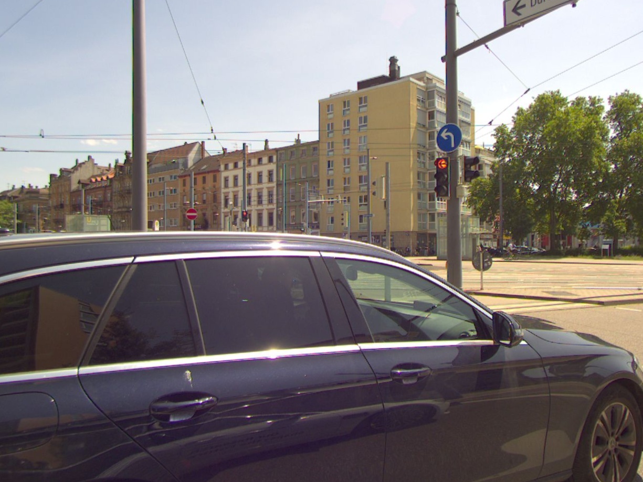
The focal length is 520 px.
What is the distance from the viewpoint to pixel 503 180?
6691 centimetres

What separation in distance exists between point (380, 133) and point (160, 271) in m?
71.5

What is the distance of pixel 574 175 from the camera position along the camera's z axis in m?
63.0

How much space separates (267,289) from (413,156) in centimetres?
6914

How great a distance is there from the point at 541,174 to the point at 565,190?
6399 millimetres

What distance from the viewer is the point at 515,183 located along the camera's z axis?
6510 cm

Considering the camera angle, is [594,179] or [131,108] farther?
[594,179]

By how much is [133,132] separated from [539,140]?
62446 millimetres

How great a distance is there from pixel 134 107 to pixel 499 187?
210 ft

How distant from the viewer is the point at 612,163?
69.1m

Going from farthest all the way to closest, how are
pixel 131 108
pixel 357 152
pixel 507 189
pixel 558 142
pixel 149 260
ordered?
pixel 357 152 > pixel 507 189 > pixel 558 142 > pixel 131 108 > pixel 149 260

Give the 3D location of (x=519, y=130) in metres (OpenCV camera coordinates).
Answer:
(24.81, -13.34, 66.58)

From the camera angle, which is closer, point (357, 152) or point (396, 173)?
point (396, 173)

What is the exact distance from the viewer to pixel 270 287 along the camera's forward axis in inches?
122

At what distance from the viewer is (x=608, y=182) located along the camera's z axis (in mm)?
65335

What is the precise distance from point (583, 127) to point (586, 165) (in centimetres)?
482

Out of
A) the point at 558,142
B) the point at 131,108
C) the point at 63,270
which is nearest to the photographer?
the point at 63,270

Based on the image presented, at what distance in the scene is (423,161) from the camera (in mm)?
72553

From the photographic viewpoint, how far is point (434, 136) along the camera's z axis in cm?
1132

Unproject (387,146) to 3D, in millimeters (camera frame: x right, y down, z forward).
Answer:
(8791, -12337, 70941)

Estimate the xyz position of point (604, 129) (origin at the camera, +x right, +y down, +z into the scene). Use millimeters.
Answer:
(38059, -14417, 72255)

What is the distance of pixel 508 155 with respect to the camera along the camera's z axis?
6802cm

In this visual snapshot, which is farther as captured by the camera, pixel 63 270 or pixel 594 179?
pixel 594 179
